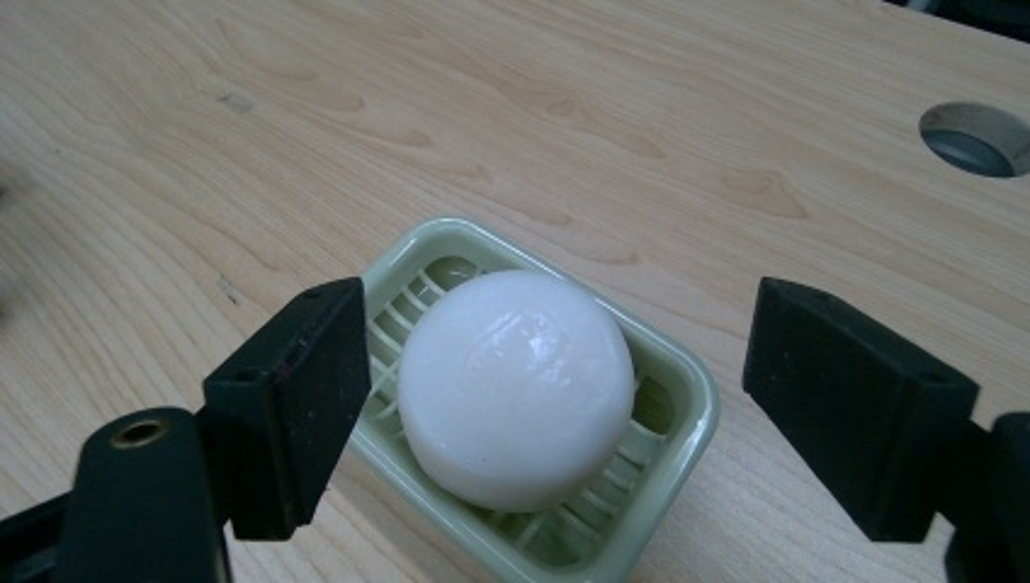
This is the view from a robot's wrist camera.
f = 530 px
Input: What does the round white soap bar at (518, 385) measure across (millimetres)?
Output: Approximately 63 mm.
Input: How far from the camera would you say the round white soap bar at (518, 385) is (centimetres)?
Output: Approximately 13.6 cm.
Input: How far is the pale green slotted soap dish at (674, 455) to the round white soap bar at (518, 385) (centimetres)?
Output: Approximately 4.8 cm.
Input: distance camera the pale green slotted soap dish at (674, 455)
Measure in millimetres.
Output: Approximately 144 mm.
